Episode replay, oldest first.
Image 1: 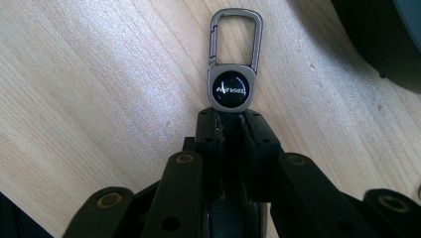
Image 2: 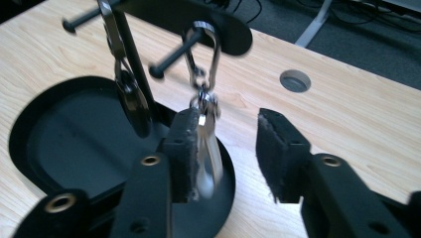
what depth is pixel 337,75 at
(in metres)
0.355
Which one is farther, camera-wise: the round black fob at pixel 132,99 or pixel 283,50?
pixel 283,50
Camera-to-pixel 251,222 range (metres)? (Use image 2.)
0.237
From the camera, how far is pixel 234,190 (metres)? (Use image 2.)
0.227
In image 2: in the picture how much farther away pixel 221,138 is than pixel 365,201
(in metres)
0.240
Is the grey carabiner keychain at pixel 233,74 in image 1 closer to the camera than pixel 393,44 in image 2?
Yep
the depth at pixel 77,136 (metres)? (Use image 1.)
0.111
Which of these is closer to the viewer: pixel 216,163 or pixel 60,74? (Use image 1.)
pixel 216,163
